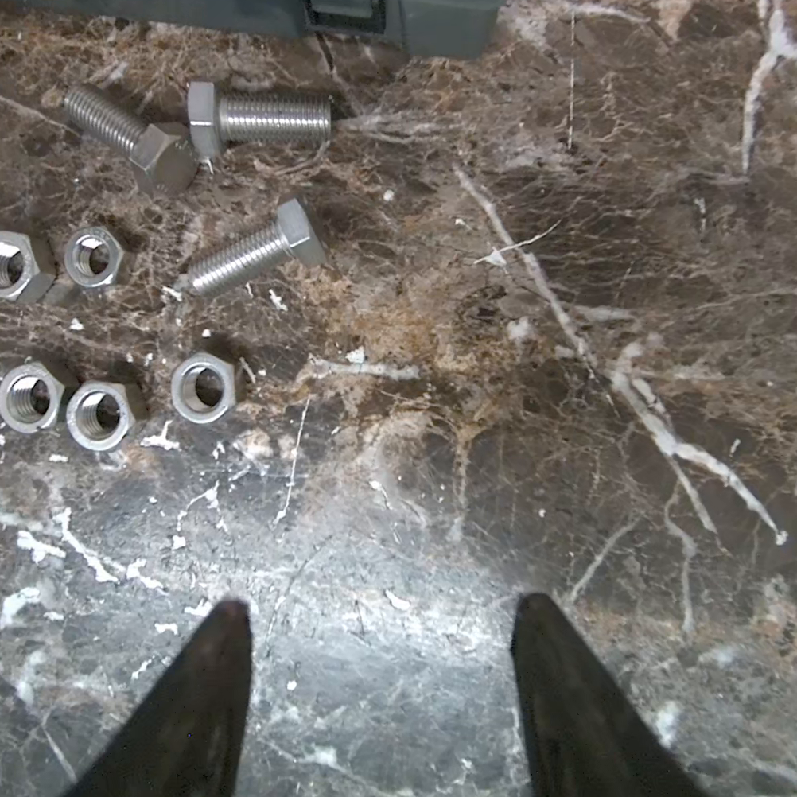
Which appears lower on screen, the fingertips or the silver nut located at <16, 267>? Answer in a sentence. In the photo, the fingertips appear lower than the silver nut located at <16, 267>.
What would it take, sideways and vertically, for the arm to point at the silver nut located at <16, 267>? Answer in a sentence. To face the silver nut located at <16, 267> head-on, the hand should translate 14.6 cm left and 1.1 cm up.
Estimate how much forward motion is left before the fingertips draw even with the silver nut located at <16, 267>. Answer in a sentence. Measured along the approach axis, the fingertips are short of the silver nut located at <16, 267> by 13.4 cm.
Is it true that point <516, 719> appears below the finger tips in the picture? Yes.
